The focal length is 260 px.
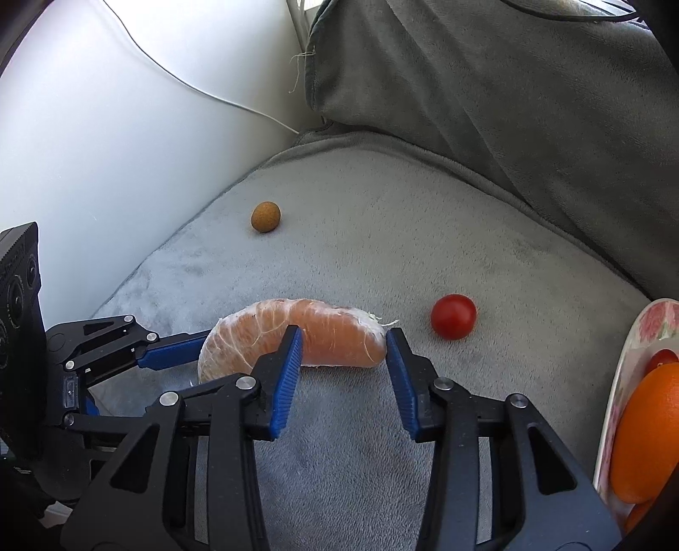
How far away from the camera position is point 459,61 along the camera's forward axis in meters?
0.132

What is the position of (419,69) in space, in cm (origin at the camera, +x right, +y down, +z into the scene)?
(6.6, -16.7, 16.6)

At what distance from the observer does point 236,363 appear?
0.126 metres

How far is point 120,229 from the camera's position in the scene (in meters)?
0.215

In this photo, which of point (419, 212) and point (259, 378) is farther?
point (419, 212)

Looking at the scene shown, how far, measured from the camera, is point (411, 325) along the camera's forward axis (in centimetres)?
14.4

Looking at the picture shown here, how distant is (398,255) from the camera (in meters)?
0.176

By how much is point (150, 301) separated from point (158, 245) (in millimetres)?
93

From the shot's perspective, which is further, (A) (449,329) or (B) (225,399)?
(A) (449,329)

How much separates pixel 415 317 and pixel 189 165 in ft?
0.926

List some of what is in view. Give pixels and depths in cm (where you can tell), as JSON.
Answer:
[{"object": "small brown round fruit", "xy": [265, 217], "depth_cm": 21.2}, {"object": "cherry tomato", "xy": [453, 316], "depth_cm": 12.3}, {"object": "floral plate", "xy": [637, 339]}]

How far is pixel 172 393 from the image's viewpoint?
6.5 centimetres

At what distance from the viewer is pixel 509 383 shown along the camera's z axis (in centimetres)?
10.8

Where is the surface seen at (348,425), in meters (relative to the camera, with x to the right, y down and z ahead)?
(0.004, 0.081, 0.116)

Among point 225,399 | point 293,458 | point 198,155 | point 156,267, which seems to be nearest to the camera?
point 225,399

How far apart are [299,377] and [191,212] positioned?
248 mm

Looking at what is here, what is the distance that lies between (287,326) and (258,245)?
11.8 centimetres

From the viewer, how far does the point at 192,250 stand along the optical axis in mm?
233
